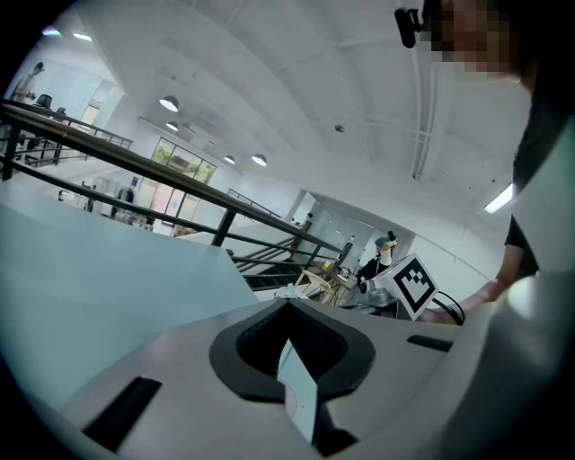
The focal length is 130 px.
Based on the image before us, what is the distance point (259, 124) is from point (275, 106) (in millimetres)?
1146

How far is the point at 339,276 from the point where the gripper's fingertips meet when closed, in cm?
182.1

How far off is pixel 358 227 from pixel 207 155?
7.505 meters

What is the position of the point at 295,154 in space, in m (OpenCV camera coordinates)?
(0.333, -2.923, 4.843)

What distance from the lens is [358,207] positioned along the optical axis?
320.1 centimetres

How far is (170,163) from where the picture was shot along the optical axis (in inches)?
181.06

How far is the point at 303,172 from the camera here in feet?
14.709

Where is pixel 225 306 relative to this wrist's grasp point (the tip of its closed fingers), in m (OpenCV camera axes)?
(-0.201, 0.190, 0.264)

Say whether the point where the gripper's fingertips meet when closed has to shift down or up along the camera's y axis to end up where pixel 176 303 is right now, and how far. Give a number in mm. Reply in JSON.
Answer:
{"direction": "down", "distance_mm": 144}

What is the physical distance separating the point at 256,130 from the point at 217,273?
17.692 ft

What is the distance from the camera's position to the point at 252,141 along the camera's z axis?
16.343ft

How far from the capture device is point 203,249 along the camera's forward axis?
622 millimetres

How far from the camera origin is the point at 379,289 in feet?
0.537

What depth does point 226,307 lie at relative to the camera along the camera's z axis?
37.4 centimetres

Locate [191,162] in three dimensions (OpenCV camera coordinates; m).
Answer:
(-4.511, -3.229, 5.329)

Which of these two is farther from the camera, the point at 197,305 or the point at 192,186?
the point at 192,186

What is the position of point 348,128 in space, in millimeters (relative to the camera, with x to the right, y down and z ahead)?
(1485, -2457, 2664)

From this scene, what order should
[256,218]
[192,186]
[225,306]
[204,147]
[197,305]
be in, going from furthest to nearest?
[204,147]
[256,218]
[192,186]
[225,306]
[197,305]

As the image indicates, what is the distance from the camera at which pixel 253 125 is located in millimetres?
3988

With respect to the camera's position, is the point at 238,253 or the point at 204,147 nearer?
the point at 238,253

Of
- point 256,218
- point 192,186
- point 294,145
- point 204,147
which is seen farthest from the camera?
point 204,147

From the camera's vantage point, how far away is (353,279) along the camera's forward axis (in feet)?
6.163

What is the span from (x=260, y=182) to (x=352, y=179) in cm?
390.6

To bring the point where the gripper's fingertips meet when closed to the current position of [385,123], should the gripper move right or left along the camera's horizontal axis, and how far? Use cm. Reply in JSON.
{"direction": "right", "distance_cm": 195.6}

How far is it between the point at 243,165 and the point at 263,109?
3.773 meters

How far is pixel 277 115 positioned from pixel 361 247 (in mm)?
5037

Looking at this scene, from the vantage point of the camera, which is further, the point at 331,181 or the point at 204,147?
the point at 204,147
